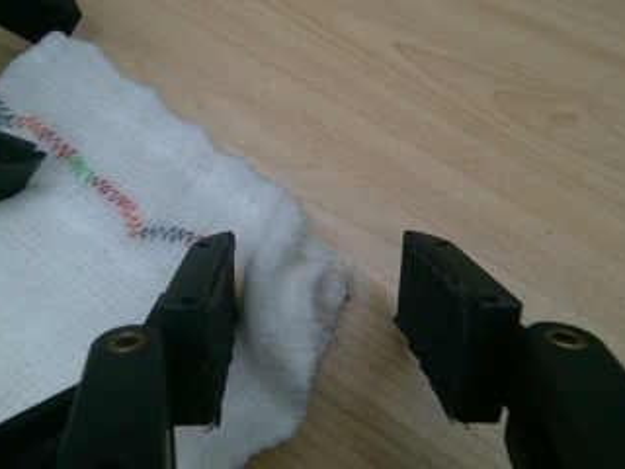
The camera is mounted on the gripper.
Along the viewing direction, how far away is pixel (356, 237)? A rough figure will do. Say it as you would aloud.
one hundred twenty-six millimetres
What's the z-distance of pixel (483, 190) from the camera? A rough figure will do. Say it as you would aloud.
one hundred thirty-five millimetres
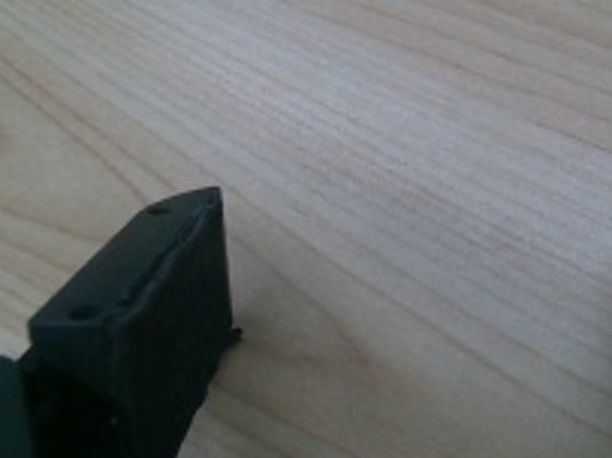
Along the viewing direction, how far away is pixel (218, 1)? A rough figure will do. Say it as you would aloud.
one hundred forty-one millimetres
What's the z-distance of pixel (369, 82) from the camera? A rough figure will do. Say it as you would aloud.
one hundred twenty-seven millimetres
